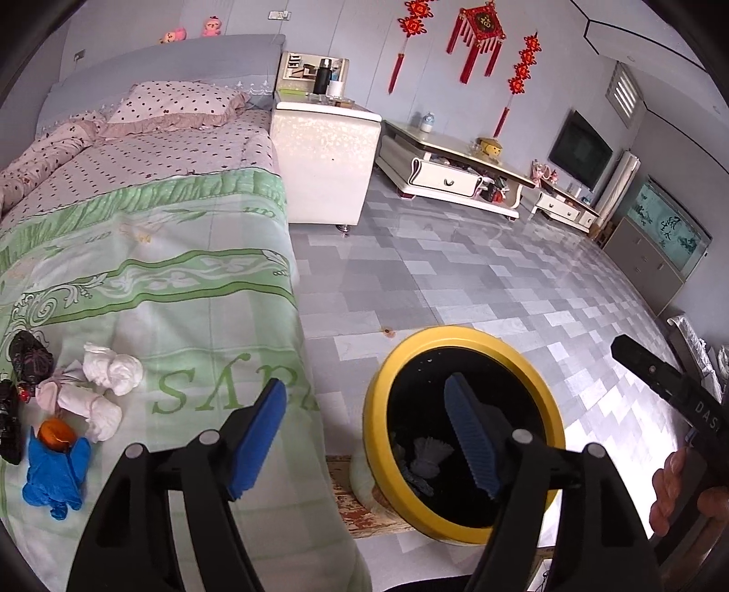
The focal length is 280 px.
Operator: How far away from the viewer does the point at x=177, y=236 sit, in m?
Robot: 0.381 metres
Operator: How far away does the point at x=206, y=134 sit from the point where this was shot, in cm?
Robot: 88.2 centimetres
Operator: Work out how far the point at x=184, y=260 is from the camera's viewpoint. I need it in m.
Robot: 0.348 metres
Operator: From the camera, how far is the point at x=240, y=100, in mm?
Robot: 1132 millimetres
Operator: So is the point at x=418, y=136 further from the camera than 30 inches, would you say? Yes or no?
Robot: yes
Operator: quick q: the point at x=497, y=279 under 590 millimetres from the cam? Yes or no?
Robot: no
